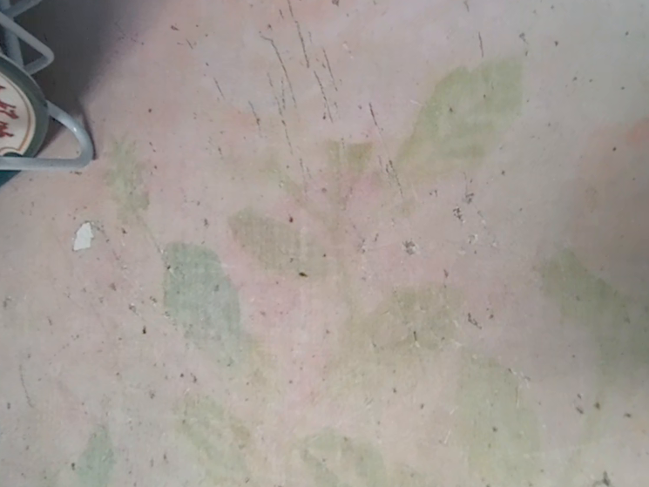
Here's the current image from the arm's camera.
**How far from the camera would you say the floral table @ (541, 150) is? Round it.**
approximately 17 cm

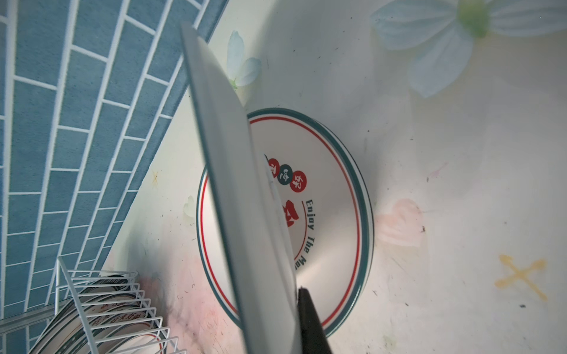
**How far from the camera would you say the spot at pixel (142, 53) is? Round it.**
approximately 30 cm

